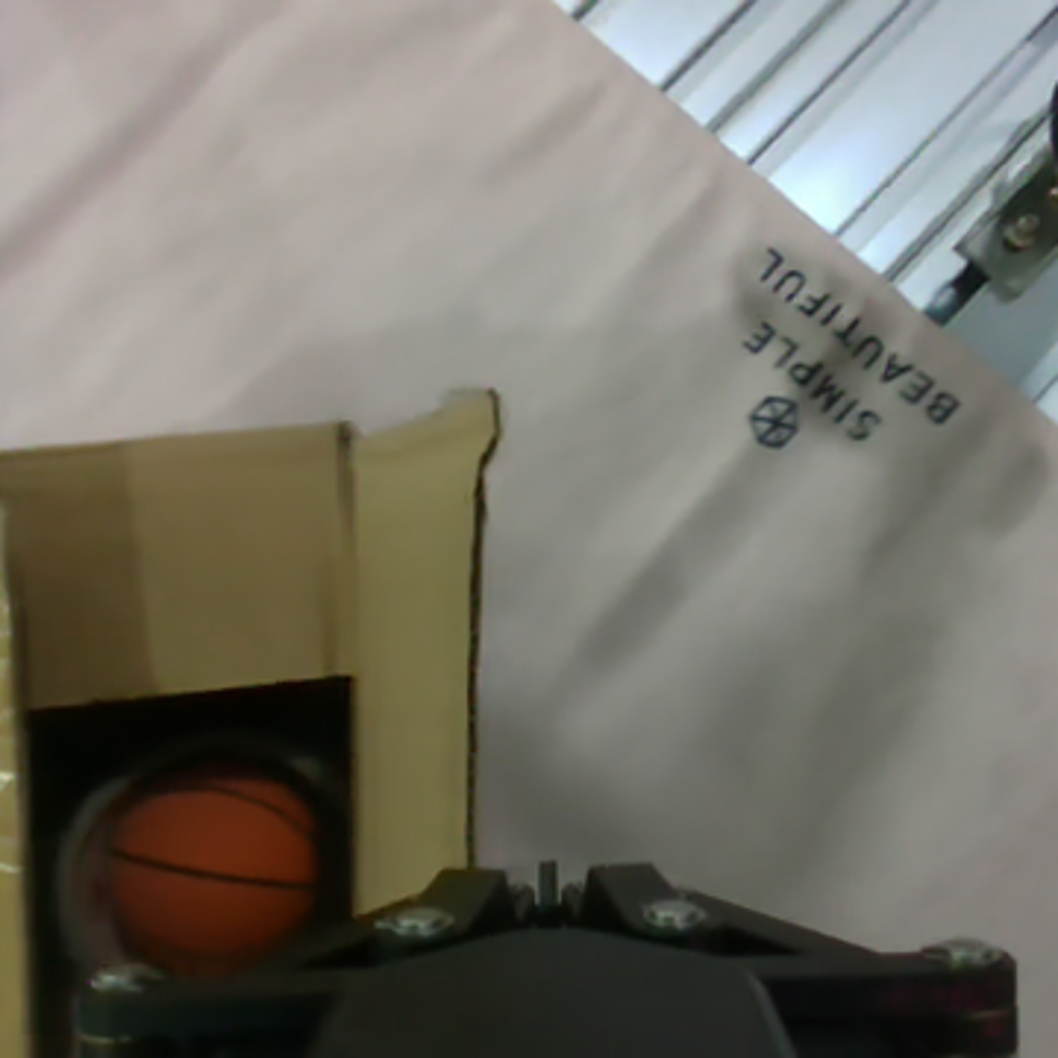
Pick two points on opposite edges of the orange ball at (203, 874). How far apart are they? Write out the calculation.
Real span: about 5.4 cm
Edges: (110, 874), (315, 874)
Span in the image = 315 - 110 = 205 px
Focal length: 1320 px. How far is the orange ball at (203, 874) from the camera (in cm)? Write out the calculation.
Distance = focal length * real span / span in the image = 1320 * 5.4 / 205 = 34.8 cm
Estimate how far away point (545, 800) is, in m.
0.423
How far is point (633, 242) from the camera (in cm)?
45.0
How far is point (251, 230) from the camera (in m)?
0.444
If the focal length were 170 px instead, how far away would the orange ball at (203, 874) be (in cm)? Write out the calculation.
Distance = focal length * real span / span in the image = 170 * 5.4 / 205 = 4.5 cm
